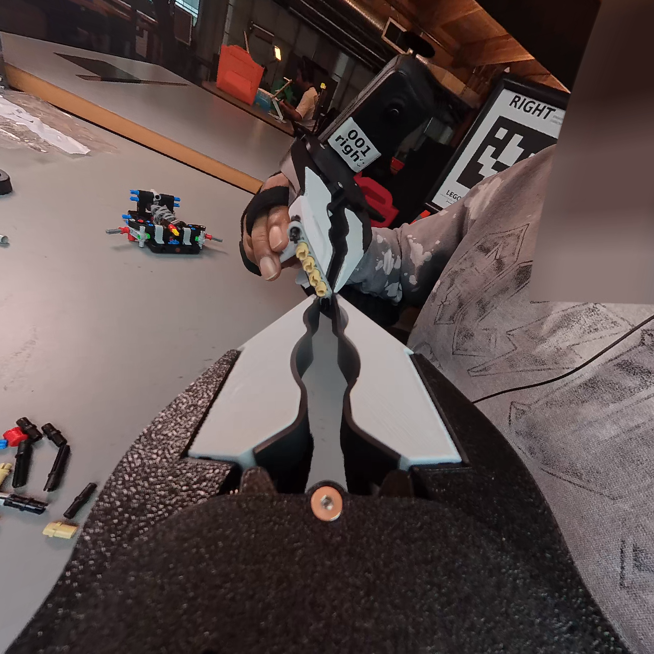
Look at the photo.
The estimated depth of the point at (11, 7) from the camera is 1.943 m.
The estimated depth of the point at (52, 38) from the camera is 2.312 m.
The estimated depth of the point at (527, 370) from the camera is 0.207 m.
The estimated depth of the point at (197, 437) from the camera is 0.068 m.
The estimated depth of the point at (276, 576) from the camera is 0.043 m.
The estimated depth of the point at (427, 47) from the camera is 3.006 m.
